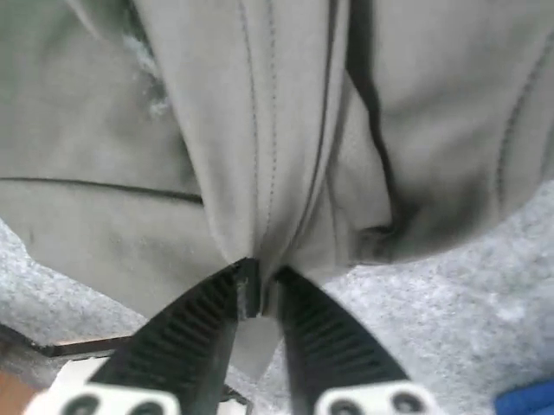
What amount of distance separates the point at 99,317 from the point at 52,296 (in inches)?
0.90

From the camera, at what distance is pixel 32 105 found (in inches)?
5.16

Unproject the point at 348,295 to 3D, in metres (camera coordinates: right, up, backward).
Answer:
(0.031, -0.038, -0.162)

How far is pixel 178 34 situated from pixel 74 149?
57 mm

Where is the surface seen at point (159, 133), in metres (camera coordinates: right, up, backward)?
(-0.040, 0.025, -0.139)

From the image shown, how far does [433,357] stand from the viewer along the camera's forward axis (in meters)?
0.18

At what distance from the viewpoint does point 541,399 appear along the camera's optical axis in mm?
170

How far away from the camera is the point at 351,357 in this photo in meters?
0.09

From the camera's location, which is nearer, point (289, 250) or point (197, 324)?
point (197, 324)

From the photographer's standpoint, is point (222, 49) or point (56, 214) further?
point (56, 214)

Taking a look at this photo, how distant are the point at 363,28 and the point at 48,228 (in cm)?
12.4

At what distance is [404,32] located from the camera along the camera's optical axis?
0.10m

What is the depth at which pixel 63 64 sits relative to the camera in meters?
0.12

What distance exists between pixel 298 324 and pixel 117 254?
8.2 cm

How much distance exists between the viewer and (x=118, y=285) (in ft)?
0.51

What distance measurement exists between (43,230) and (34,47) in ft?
0.20

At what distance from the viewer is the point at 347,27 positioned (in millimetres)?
99

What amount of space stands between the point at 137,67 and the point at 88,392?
0.316ft

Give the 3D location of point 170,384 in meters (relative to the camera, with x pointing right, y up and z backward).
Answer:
(-0.021, -0.037, -0.081)

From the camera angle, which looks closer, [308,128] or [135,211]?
[308,128]

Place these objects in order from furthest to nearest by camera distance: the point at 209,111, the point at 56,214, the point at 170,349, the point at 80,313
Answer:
the point at 80,313 > the point at 56,214 > the point at 209,111 > the point at 170,349

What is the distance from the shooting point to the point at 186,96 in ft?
0.37

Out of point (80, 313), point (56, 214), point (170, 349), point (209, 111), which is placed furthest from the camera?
point (80, 313)
